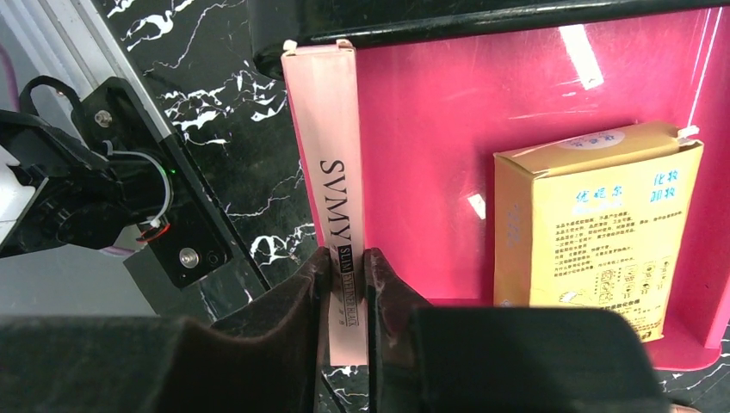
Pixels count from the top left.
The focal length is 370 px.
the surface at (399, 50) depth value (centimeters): 14.9
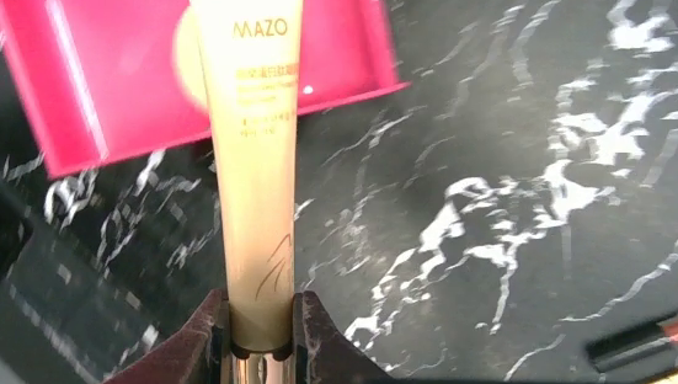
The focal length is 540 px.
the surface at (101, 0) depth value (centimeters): 26.2
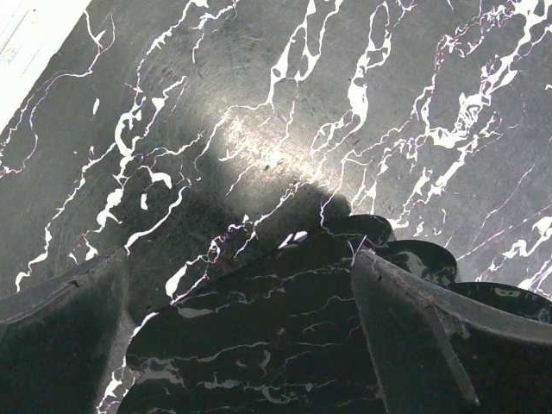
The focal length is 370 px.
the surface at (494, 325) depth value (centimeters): 8.0
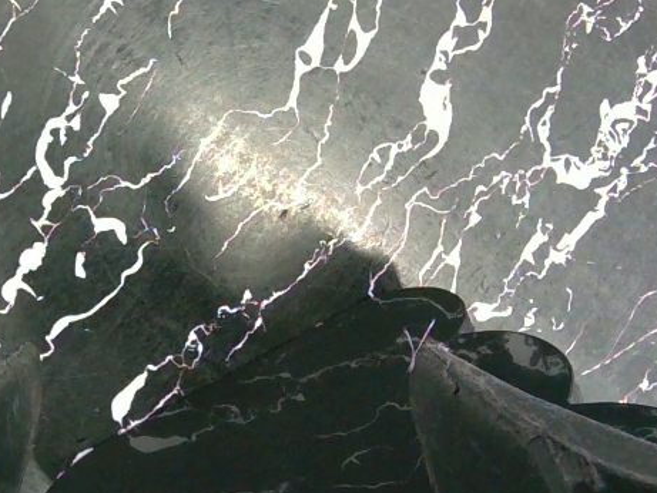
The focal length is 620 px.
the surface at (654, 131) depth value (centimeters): 32.6
